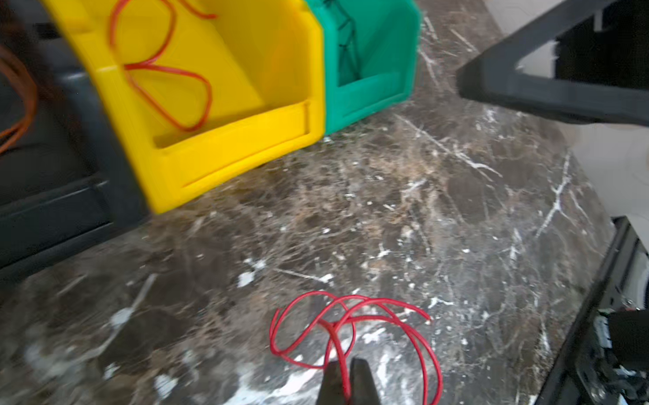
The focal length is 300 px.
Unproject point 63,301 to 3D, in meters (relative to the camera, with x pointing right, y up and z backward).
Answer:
(-0.125, -0.045, -0.152)

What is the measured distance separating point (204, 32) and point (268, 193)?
0.424 feet

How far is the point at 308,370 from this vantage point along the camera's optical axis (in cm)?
18.7

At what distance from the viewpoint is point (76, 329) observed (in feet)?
0.49

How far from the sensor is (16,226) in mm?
122

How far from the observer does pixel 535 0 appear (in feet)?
1.78

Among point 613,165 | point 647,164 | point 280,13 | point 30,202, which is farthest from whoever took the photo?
point 613,165

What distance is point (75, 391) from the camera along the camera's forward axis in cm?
14.2

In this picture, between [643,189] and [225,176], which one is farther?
[643,189]

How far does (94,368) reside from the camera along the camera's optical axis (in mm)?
147

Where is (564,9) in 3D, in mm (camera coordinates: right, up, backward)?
(93, 70, -109)

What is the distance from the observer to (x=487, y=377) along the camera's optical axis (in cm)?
24.7

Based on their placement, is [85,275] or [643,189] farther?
[643,189]

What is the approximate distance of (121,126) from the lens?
0.13 metres

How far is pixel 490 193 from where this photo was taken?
344 millimetres

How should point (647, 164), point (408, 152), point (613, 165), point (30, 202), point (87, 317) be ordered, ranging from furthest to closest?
point (613, 165)
point (647, 164)
point (408, 152)
point (87, 317)
point (30, 202)

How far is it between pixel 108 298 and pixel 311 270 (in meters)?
0.11

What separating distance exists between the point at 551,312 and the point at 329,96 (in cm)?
33.8

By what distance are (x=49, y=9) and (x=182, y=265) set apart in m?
0.12

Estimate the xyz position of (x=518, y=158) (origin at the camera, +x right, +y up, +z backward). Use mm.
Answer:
(279, 59, -405)

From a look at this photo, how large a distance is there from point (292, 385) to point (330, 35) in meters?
0.20

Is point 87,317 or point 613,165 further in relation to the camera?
point 613,165
